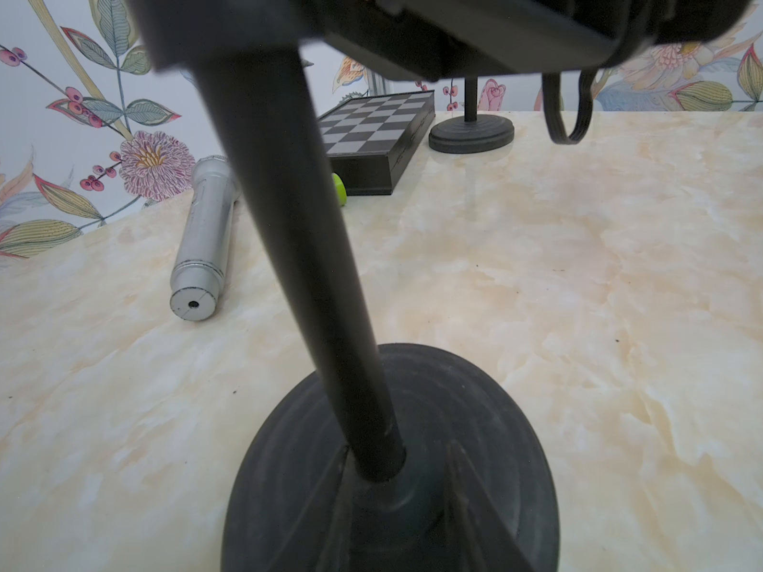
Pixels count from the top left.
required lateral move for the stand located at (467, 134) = right
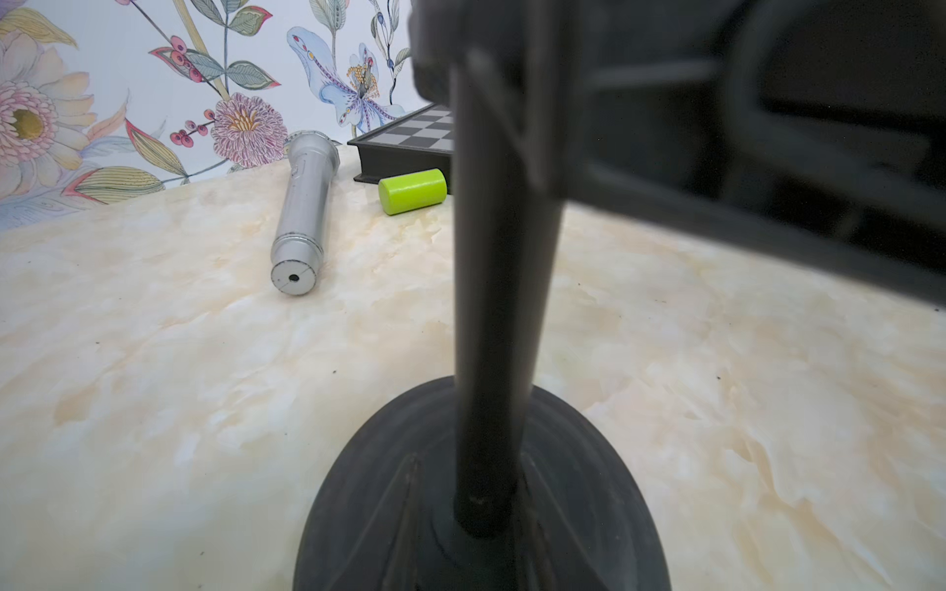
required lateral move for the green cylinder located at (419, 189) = left
